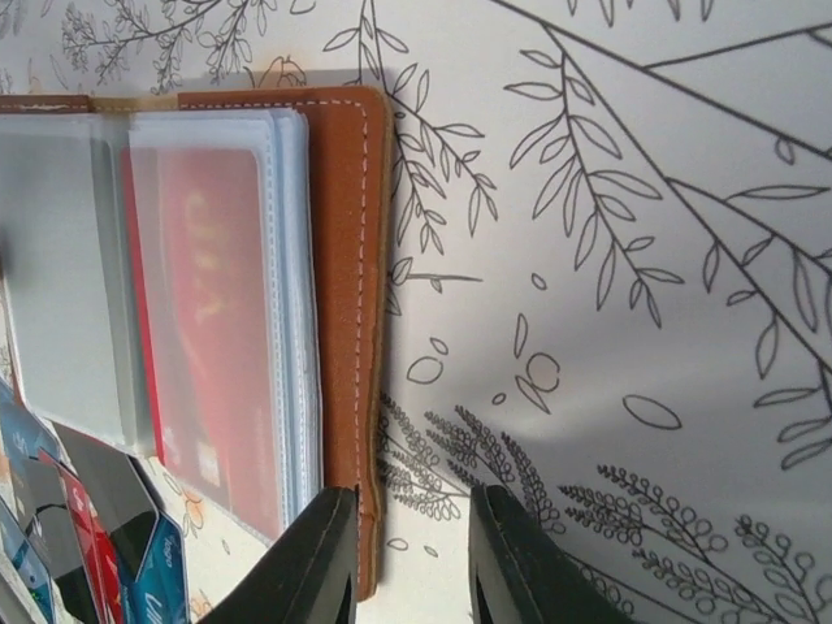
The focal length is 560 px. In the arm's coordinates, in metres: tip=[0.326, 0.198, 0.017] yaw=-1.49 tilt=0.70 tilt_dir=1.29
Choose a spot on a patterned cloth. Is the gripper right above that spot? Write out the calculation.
Patterned cloth: pixel (672, 289)
Going straight down, the gripper lands at: (454, 492)
Error right in the image ≈ 0.035 m
Error up in the image ≈ 0.040 m
Image right, in the arm's axes = (cos(yaw), sin(yaw)) = (cos(-1.49), sin(-1.49)) = (0.081, -0.997)
Image up, in the arm's axes = (-sin(yaw), cos(yaw)) = (0.997, 0.081)
Move = error right × image right + error up × image up = 0.035 × (0.081, -0.997) + 0.040 × (0.997, 0.081) = (0.043, -0.032) m
Goal = tip + move = (0.326, 0.198) + (0.043, -0.032) = (0.369, 0.166) m
Length of the move = √(0.043² + (-0.032)²) = 0.054 m
Lined up (within 0.02 m)? 0.054 ≥ 0.02, so no
